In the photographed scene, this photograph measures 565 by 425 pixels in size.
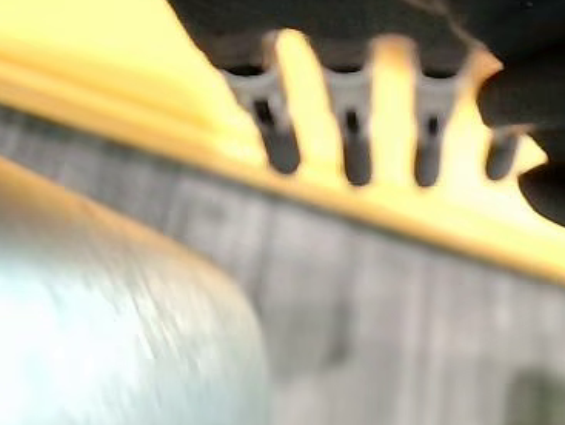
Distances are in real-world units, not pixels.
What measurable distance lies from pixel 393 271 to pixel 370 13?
0.60 metres

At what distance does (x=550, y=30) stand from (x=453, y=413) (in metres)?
0.68

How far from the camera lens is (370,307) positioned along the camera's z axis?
62.7 cm

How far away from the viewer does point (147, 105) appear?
445 mm

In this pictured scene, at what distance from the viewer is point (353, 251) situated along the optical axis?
25.35 inches

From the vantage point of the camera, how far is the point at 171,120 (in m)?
0.45

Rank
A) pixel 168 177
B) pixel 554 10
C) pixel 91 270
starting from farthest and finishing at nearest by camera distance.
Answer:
1. pixel 168 177
2. pixel 91 270
3. pixel 554 10

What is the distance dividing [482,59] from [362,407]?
571 millimetres

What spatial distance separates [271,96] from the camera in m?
0.14

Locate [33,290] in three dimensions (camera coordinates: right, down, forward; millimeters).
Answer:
(-35, 12, 73)

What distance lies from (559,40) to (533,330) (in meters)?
0.79

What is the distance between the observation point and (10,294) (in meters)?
0.07

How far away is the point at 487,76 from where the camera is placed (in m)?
0.08

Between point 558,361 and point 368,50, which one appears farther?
point 558,361

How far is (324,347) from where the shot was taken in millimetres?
591

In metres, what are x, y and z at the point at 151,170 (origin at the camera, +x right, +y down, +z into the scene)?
(-0.147, -0.046, 0.597)

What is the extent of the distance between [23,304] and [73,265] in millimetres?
10

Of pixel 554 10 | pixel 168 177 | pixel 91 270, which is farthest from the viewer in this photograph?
pixel 168 177

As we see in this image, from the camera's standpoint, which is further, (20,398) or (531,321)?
(531,321)

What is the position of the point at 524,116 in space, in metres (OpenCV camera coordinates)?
(0.035, -0.014, 0.065)

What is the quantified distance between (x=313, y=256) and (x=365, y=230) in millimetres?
91

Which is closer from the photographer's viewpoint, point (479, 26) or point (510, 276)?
point (479, 26)

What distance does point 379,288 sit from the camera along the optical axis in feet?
2.10
